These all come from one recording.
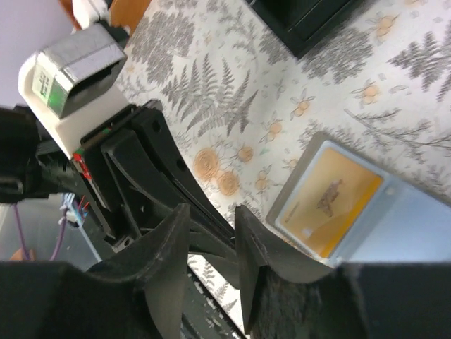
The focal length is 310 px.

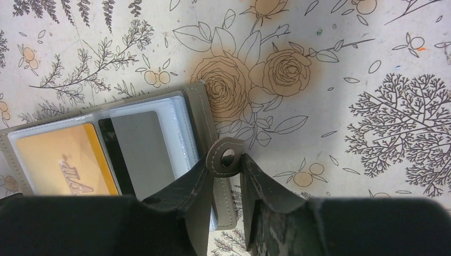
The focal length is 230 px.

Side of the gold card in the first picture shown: right.
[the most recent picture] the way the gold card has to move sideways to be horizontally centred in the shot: right.
